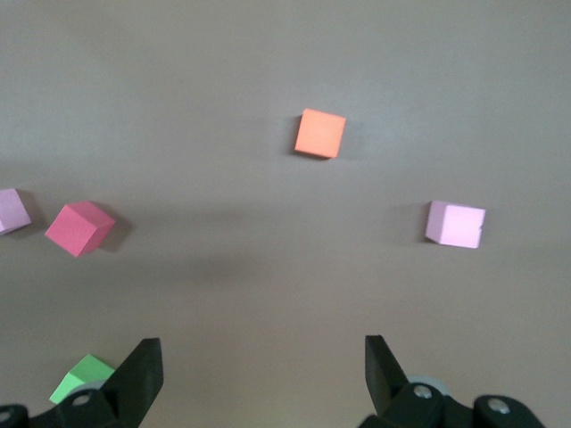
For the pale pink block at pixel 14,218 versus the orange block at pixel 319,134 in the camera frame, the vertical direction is down.
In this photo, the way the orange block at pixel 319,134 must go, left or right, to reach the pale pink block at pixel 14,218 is left.
